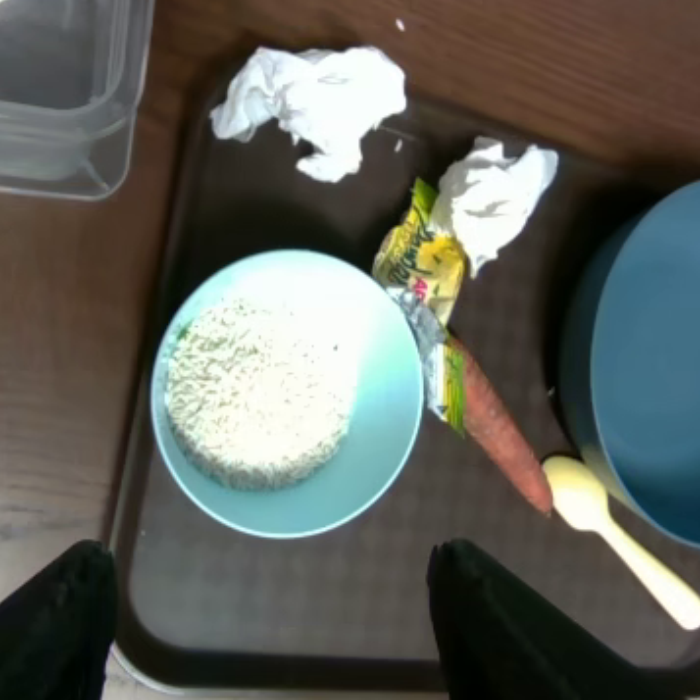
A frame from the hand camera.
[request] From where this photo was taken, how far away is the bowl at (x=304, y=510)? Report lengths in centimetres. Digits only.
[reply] 28.3
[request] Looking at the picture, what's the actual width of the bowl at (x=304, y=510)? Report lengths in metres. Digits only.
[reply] 0.117
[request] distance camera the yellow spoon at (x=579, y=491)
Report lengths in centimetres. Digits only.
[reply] 35.2
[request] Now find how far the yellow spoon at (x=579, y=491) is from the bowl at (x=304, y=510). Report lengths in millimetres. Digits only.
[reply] 172
